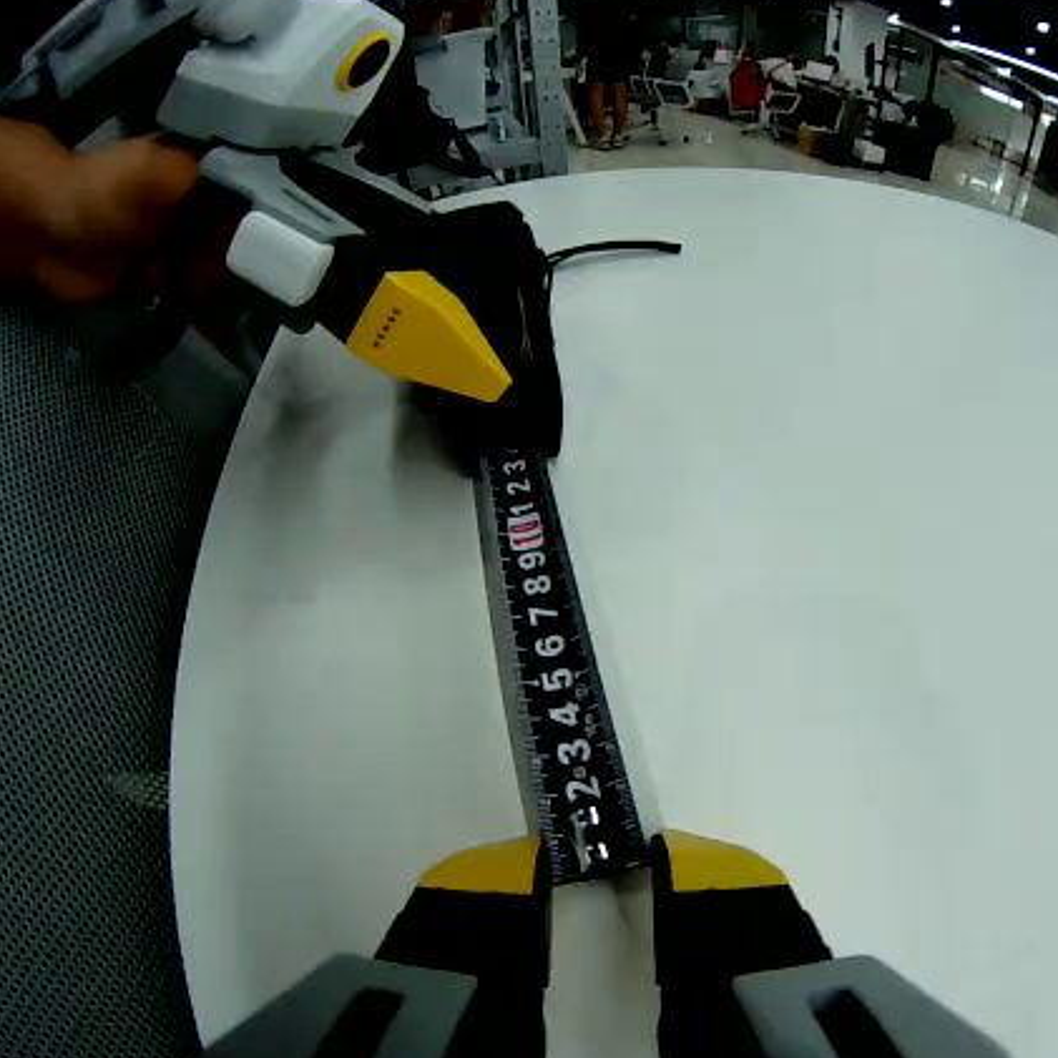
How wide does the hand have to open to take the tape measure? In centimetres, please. Roughly 2.6 cm.
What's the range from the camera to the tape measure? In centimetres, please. Roughly 12.8 cm.
